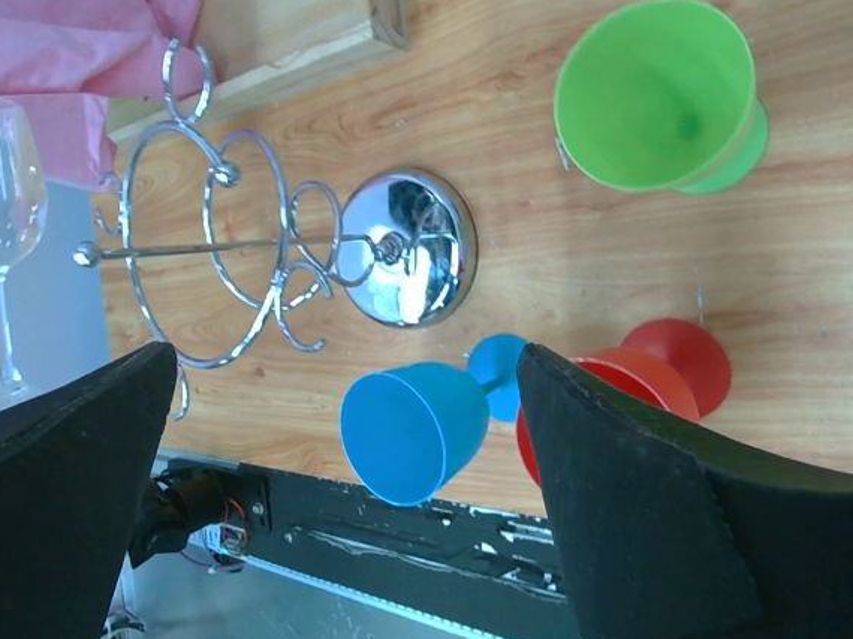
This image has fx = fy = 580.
* **end effector approach offset of the stem near <6, 374>:** 95 millimetres
* **the stem near <6, 374> lateral offset relative to the gripper:** left 205 millimetres
